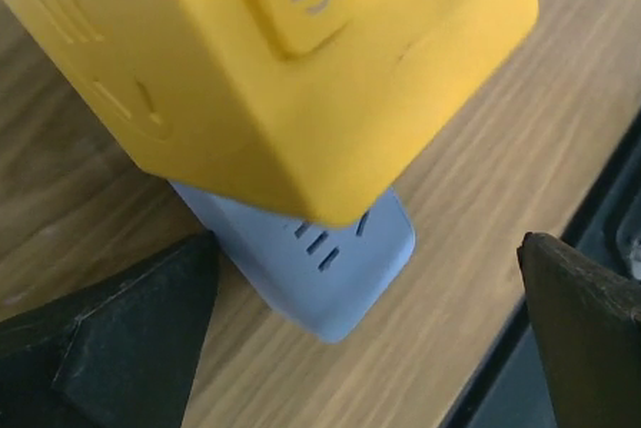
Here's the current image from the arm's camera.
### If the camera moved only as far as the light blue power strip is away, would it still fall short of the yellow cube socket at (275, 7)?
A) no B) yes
A

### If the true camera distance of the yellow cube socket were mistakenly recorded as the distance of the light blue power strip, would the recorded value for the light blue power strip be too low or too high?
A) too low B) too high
A

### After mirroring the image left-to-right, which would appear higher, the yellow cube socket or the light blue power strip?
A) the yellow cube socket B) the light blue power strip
A

